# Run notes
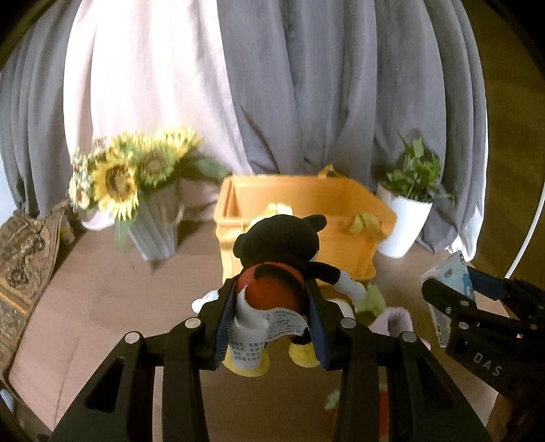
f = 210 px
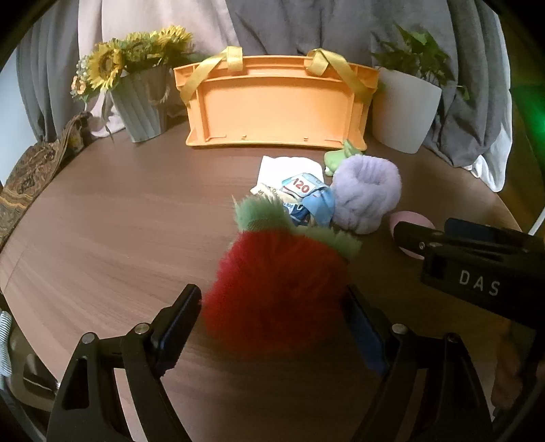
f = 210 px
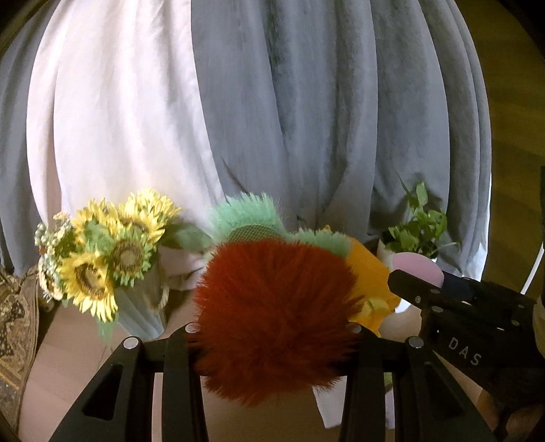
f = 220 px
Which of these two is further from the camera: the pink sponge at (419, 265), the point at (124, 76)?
the point at (124, 76)

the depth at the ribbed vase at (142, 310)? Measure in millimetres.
288 mm

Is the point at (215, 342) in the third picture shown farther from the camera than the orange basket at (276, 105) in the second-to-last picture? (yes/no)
no

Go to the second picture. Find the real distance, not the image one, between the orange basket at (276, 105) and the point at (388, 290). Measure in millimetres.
266 mm

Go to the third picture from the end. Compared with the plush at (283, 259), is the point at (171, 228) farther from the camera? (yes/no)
yes

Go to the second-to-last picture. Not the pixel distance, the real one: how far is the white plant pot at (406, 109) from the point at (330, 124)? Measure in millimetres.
156 mm

